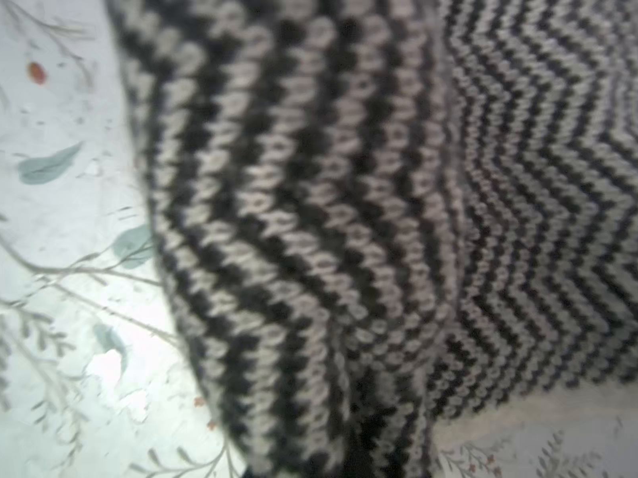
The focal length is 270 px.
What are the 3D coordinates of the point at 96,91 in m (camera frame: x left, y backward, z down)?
(0.089, -0.102, -0.055)

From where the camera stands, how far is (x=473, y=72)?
104mm

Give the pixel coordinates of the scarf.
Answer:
[384,206]

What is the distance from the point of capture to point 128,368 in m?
0.106

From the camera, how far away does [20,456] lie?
10.0 centimetres

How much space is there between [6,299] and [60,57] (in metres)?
0.091

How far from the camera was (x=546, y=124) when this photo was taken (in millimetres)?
104

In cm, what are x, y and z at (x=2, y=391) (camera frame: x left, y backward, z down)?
(12.2, -9.8, 5.5)

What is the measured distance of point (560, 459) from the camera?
138 millimetres

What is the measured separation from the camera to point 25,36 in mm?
98

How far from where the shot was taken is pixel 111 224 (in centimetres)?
10.4

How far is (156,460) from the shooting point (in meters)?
0.108

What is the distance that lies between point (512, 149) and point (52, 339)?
19.3 cm

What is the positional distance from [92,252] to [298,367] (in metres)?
0.101

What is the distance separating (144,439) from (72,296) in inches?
2.42
